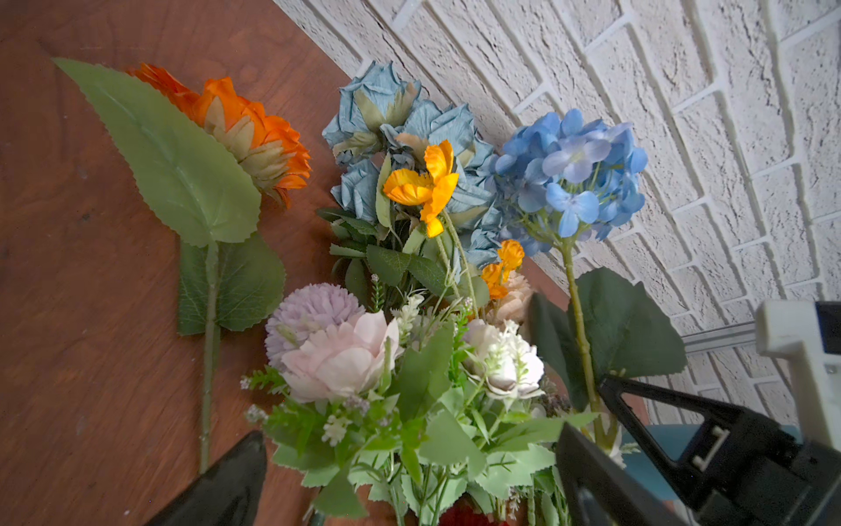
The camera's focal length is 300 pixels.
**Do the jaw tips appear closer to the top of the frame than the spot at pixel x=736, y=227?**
No.

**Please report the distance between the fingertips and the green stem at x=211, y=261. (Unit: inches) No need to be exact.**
Around 6 in.

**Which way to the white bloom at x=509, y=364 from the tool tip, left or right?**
Right.

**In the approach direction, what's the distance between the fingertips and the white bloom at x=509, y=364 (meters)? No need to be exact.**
Around 0.06 m.

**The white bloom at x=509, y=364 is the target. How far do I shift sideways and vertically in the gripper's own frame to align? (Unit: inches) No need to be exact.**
Right: 2 in and down: 1 in.

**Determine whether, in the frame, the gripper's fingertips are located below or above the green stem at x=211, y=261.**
Below.

